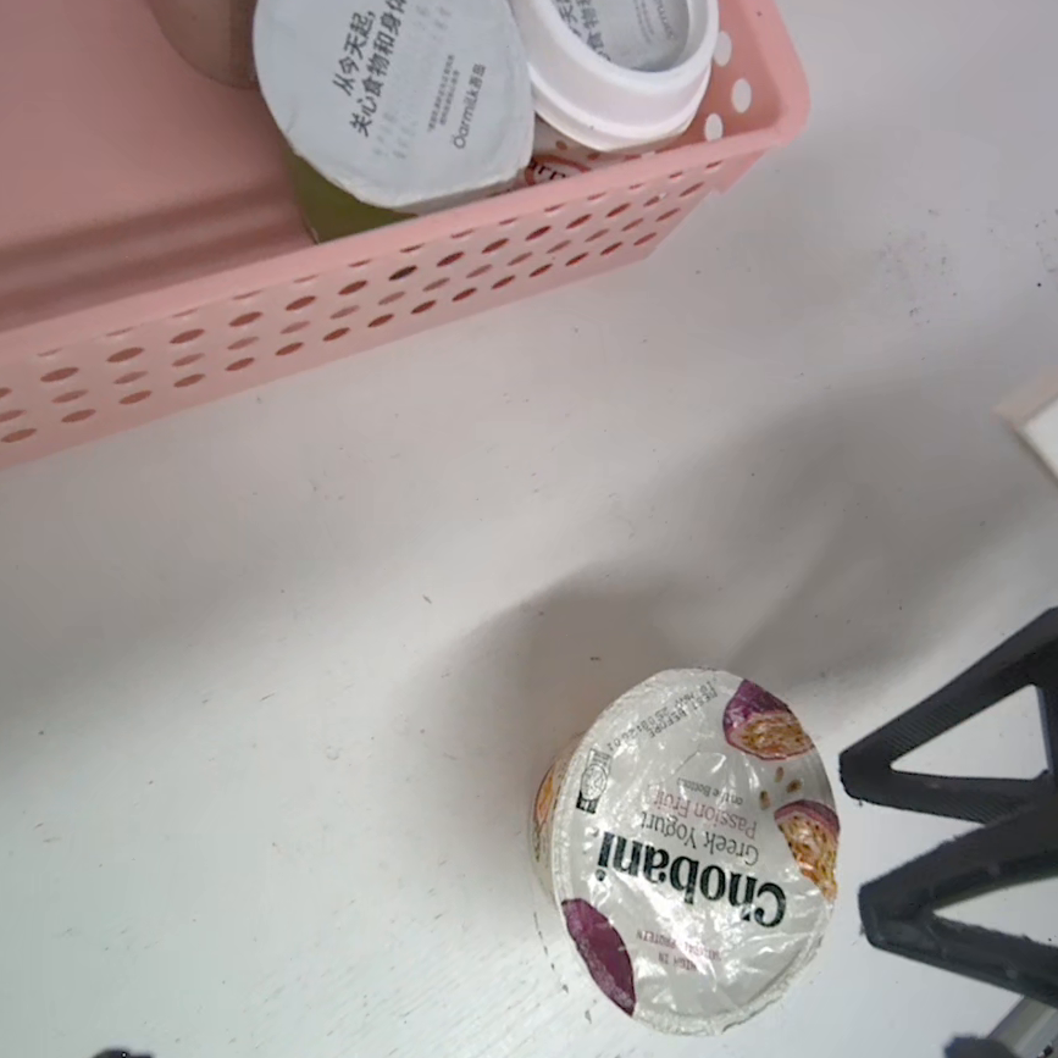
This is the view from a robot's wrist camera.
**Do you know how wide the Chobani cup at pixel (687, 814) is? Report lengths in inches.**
3.4 in

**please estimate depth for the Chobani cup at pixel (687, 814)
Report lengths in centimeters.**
22.1 cm

